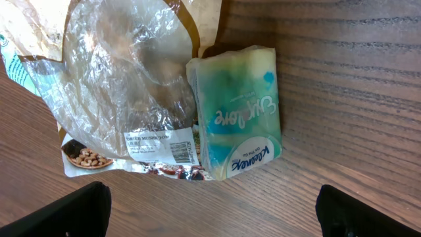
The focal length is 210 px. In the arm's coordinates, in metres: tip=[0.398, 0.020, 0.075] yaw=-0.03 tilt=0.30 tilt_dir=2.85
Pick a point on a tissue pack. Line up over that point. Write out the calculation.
Tissue pack: at (240, 112)
Spot straight below the gripper: (225, 156)
Error right in the image ≈ 0.005 m
Error up in the image ≈ 0.025 m
Image right, in the arm's axes = (cos(yaw), sin(yaw)) = (cos(-0.03), sin(-0.03)) = (1.000, -0.030)
Image up, in the arm's axes = (-sin(yaw), cos(yaw)) = (0.030, 1.000)
Move = error right × image right + error up × image up = 0.005 × (1.000, -0.030) + 0.025 × (0.030, 1.000) = (0.006, 0.025) m
New position = tip + move = (0.398, 0.020) + (0.006, 0.025) = (0.404, 0.045) m
Length of the move = √(0.006² + 0.025²) = 0.026 m
Lined up already (within 0.02 m)? 0.026 ≥ 0.02, so no
